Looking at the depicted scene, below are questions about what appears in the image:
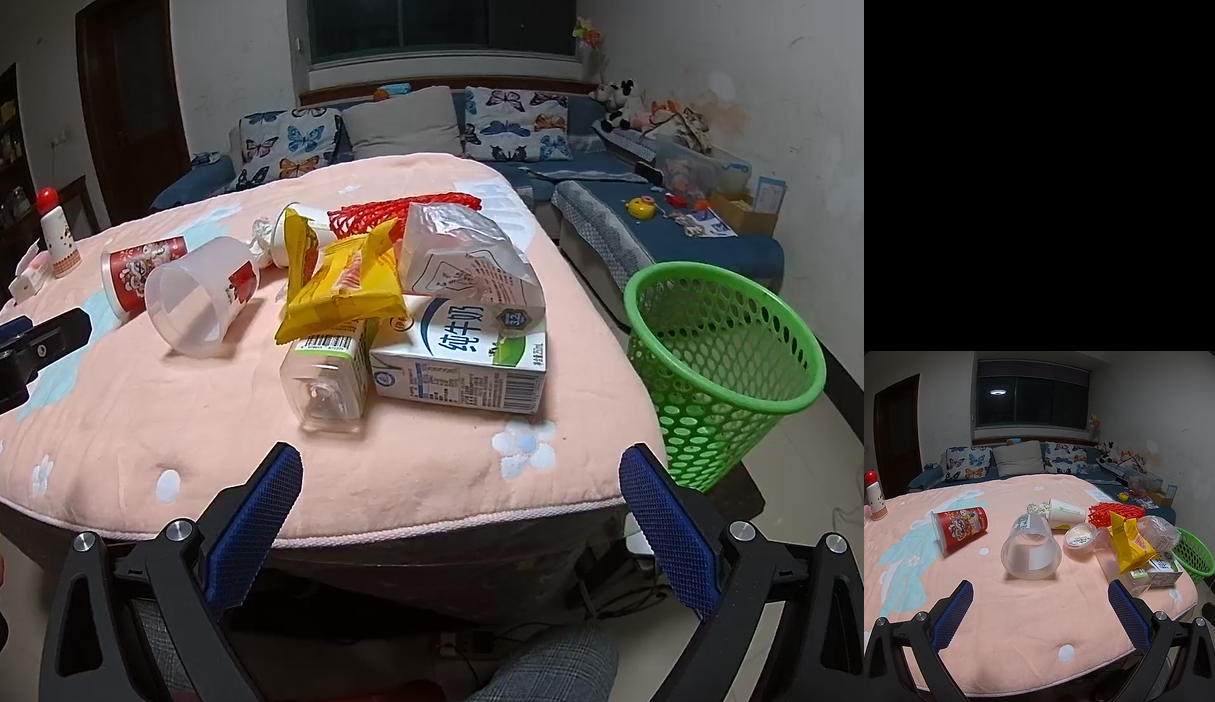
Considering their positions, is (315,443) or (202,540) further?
(315,443)

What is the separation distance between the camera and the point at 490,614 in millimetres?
529

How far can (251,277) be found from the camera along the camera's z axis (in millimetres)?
337

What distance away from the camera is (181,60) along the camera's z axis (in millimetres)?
1507

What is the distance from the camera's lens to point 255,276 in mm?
344

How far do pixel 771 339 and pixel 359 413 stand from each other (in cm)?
52.0

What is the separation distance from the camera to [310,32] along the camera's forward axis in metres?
2.061

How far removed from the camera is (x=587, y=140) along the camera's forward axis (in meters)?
1.940

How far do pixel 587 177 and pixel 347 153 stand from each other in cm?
127.0

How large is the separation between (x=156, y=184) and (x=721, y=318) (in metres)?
2.944

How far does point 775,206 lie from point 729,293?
4.009 feet

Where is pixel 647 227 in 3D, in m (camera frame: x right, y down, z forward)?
(0.739, -0.421, 1.156)

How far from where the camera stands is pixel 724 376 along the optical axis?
46.7 cm

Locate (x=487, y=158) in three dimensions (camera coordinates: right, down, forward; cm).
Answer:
(27.1, -99.8, 185.5)

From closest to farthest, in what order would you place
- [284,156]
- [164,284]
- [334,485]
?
[334,485], [164,284], [284,156]

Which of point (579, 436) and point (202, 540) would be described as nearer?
point (202, 540)

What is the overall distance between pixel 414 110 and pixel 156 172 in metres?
1.761

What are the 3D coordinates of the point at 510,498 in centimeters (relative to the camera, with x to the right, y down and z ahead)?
(4.3, 8.3, 20.6)

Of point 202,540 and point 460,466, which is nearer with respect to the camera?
point 202,540

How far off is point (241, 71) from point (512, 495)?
2522mm

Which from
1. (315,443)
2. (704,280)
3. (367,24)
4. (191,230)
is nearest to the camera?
(315,443)

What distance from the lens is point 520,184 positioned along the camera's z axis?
1.582 meters

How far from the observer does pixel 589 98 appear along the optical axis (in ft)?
6.180
